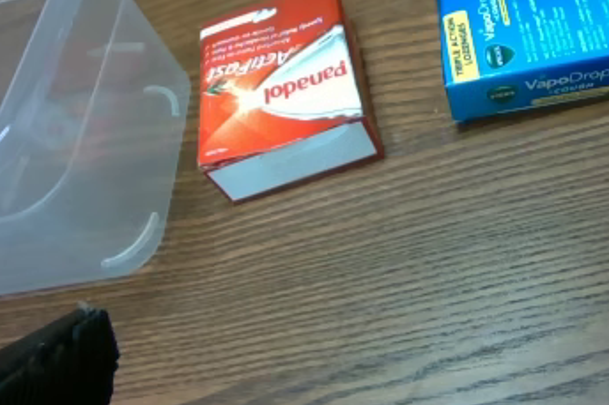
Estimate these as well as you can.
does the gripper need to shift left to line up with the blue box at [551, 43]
No.
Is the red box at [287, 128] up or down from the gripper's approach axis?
Down.
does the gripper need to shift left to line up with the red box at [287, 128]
Yes.
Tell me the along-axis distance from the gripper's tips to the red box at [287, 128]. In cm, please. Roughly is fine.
Roughly 14 centimeters.
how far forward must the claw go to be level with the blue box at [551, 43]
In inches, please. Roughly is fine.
Roughly 6 inches.
